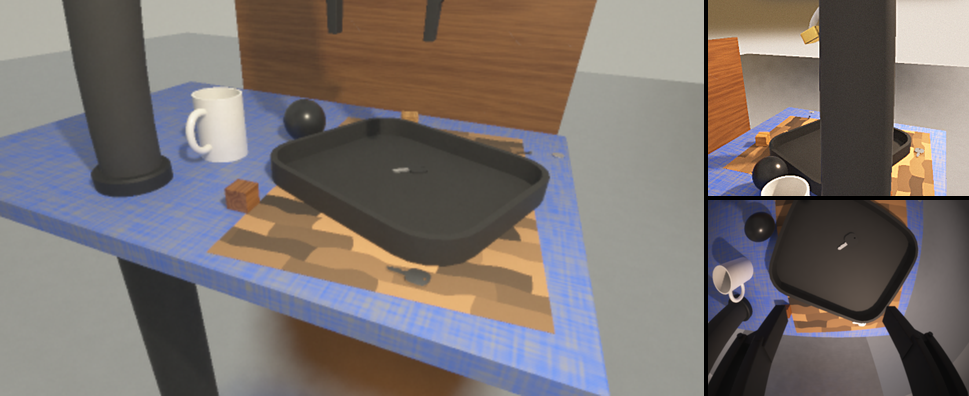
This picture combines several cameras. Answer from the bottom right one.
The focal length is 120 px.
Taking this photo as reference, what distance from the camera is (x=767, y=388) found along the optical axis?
35.9cm

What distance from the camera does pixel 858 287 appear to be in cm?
29.4

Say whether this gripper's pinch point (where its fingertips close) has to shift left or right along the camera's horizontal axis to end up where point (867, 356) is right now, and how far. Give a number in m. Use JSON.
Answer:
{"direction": "right", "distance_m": 0.163}

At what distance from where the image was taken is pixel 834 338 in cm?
71.5

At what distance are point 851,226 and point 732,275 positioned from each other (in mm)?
268

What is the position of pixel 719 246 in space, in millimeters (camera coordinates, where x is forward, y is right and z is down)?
(198, -329, -149)

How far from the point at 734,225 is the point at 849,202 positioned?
0.29 metres

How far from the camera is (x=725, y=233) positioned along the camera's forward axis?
18.8 cm

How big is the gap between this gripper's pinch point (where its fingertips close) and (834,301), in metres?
0.20

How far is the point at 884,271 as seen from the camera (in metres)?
0.28

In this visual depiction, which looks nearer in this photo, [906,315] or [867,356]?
[867,356]

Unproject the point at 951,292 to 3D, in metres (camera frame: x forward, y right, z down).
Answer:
(1.088, 1.463, -0.069)

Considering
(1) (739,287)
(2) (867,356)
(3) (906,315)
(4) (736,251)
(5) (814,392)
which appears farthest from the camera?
(3) (906,315)

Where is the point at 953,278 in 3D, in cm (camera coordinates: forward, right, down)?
(100.2, 141.6, -23.0)

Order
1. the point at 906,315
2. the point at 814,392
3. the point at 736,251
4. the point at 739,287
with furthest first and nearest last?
1. the point at 906,315
2. the point at 814,392
3. the point at 739,287
4. the point at 736,251

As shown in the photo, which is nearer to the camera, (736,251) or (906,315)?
(736,251)

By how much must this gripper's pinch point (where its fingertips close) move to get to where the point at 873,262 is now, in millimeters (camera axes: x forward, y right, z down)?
(158, 85, -97)

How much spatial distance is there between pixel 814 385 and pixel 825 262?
1.639 ft

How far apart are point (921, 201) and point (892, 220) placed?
0.472ft

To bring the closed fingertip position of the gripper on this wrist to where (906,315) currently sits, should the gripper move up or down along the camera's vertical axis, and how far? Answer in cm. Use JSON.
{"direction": "down", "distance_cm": 17.0}

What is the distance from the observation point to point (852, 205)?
0.676 ft

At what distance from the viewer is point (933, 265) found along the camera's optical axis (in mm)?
914

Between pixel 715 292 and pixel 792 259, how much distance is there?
0.32 meters

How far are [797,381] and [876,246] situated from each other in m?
0.59

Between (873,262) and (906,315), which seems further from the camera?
(906,315)

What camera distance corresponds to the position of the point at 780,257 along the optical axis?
242mm

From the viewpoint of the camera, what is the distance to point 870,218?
22.1 centimetres
